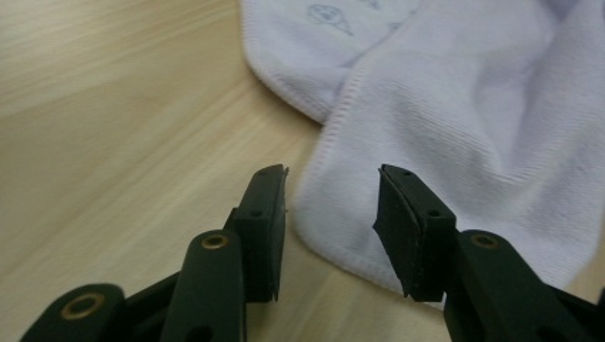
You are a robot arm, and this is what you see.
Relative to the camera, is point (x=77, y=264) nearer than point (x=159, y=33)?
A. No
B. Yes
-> B. Yes
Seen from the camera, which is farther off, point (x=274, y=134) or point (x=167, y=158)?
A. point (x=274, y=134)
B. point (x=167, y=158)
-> A. point (x=274, y=134)
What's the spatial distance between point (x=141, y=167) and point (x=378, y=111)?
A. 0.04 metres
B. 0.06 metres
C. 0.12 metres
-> C. 0.12 metres
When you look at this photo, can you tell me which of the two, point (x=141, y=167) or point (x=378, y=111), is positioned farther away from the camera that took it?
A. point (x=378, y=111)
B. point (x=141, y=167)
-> A. point (x=378, y=111)
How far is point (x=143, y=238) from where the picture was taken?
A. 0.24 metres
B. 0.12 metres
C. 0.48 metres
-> B. 0.12 metres
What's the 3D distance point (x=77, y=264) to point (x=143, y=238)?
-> 0.02 metres.
